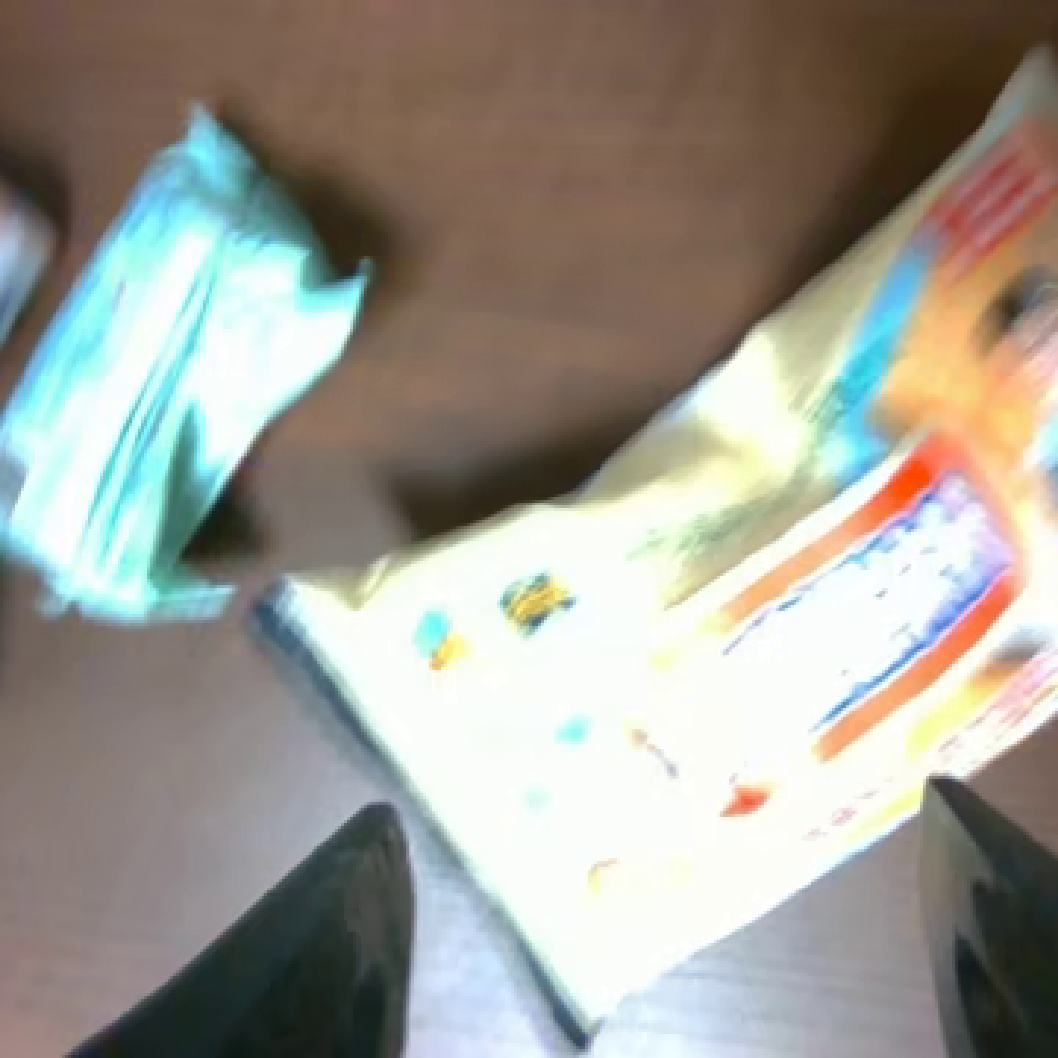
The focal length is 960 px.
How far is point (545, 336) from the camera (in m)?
0.250
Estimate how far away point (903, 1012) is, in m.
0.258
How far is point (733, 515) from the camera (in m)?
0.203
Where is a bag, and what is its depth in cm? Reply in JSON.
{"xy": [662, 674], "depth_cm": 20.3}
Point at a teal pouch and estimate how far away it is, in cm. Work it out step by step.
Location: (198, 333)
Endpoints: (57, 321), (256, 434)
Size in the image = √((256 − 57)² + (434 − 321)²) = 229 px
Actual size ≈ 5.6 cm
Distance from the camera = focal length × actual size / size in the image = 960 × 5.6 / 229 = 23.5 cm
